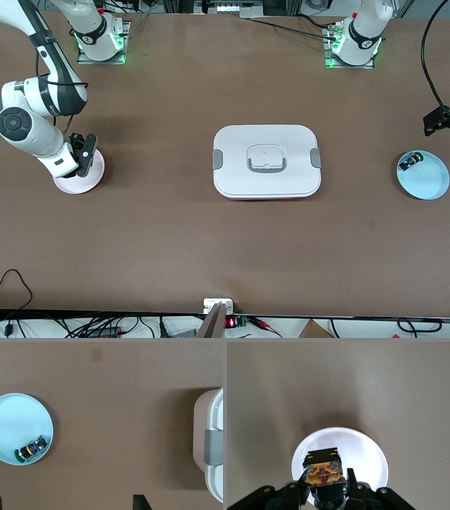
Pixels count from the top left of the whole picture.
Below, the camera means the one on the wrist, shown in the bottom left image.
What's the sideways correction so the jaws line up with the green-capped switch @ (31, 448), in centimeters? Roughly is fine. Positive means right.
-12
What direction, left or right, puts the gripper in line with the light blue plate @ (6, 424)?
left
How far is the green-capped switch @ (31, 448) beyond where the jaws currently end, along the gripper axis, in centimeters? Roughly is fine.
37
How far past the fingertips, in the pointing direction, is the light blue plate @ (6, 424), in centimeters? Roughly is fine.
41
